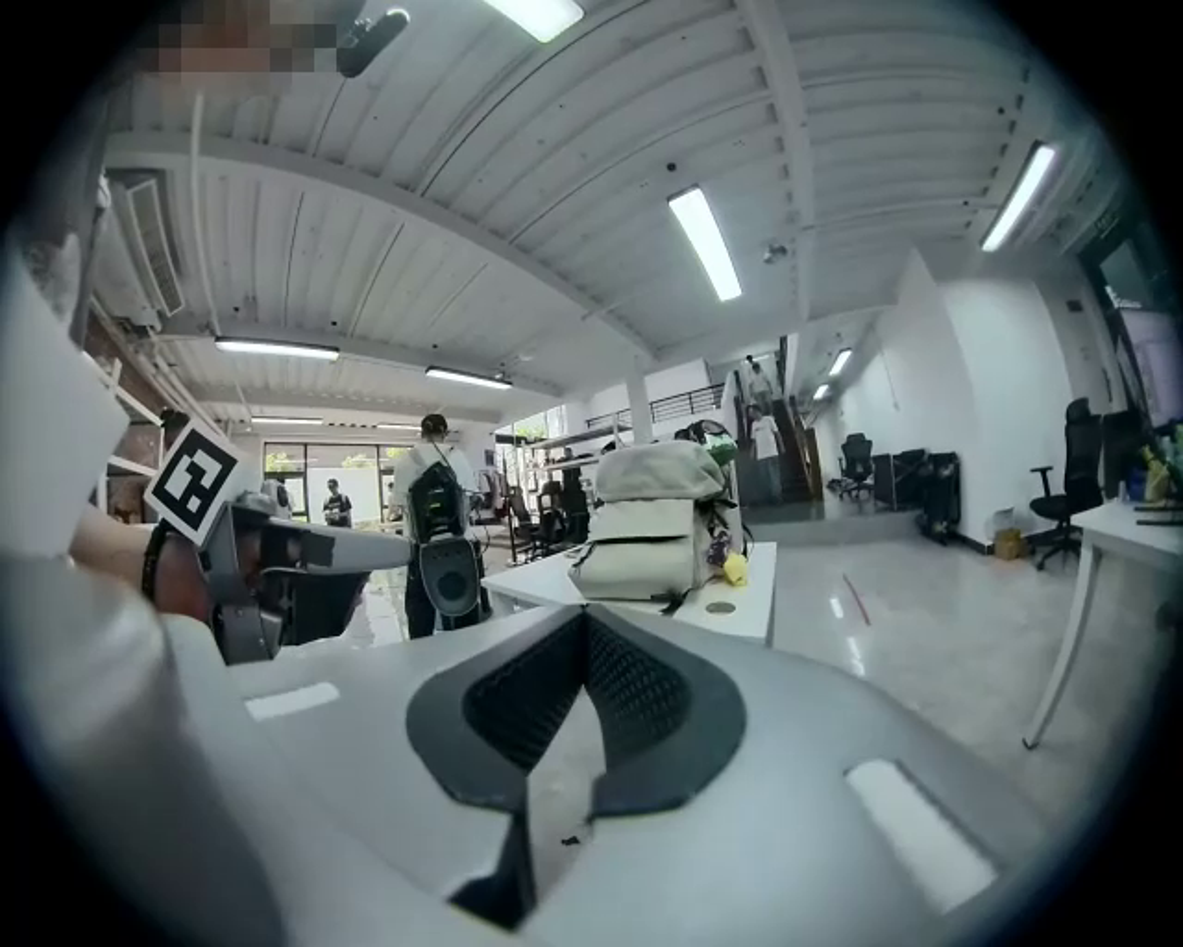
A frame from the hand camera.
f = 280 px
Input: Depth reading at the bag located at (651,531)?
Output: Around 564 millimeters.
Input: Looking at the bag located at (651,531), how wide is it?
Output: Around 283 millimeters.
